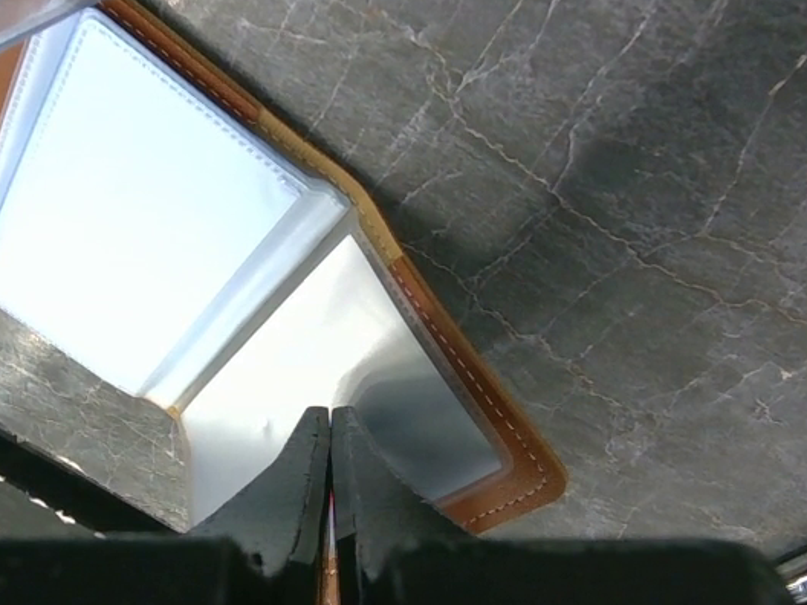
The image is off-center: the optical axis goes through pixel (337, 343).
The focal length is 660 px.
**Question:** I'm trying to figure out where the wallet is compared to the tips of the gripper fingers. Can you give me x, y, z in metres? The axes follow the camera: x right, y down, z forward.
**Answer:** (-0.045, -0.047, 0.007)

